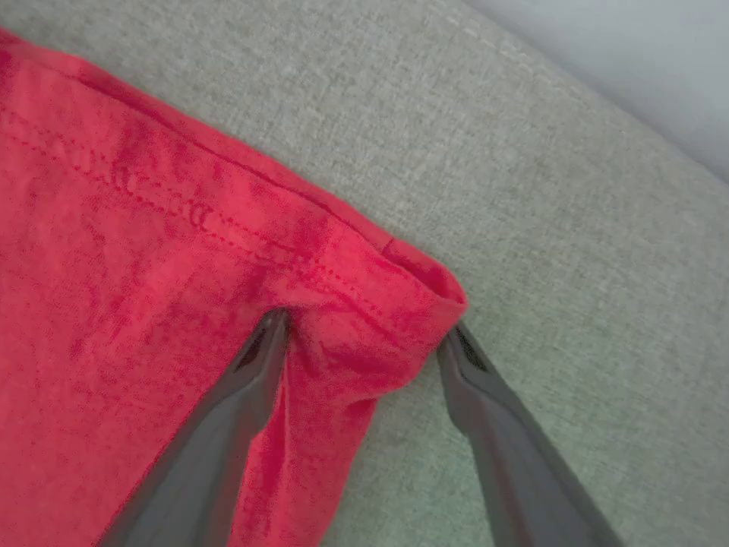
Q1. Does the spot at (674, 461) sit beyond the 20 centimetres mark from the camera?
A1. Nope

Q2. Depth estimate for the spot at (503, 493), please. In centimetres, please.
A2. 6.6 centimetres

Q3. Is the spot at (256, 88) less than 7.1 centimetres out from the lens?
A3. Nope

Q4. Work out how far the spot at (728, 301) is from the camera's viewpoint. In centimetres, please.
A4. 11.6 centimetres

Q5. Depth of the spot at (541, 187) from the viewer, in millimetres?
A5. 109 millimetres

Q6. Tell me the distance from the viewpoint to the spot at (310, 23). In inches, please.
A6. 4.0 inches

